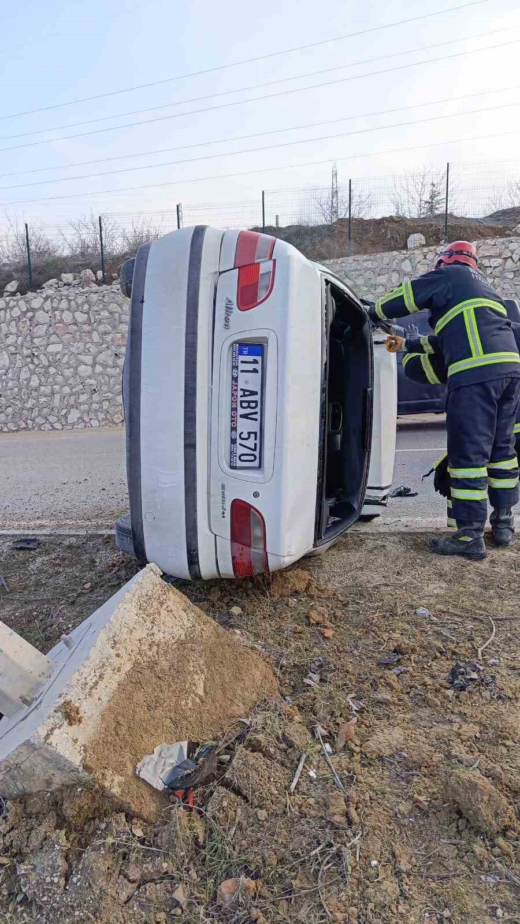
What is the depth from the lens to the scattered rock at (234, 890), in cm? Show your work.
Opposite edges: (216, 897), (256, 883)
Real size across the line of sight ≈ 10.6 cm
Apparent size = sqrt((256 - 216)^2 + (897 - 883)^2) = 42 px
Focal length ≈ 600 px
Depth = focal length * real size / apparent size = 600 * 10.6 / 42 = 151.4 cm
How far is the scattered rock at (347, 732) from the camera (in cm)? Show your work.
Opposite edges: (350, 719), (341, 749)
Real size across the line of sight ≈ 10.5 cm
Apparent size = sqrt((350 - 341)^2 + (749 - 719)^2) = 31 px
Depth = focal length * real size / apparent size = 600 * 10.5 / 31 = 203.2 cm
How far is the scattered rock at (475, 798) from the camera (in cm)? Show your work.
Opposite edges: (451, 774), (505, 829)
Real size across the line of sight ≈ 21.6 cm
Apparent size = sqrt((505 - 451)^2 + (829 - 774)^2) = 77 px
Depth = focal length * real size / apparent size = 600 * 21.6 / 77 = 168.3 cm
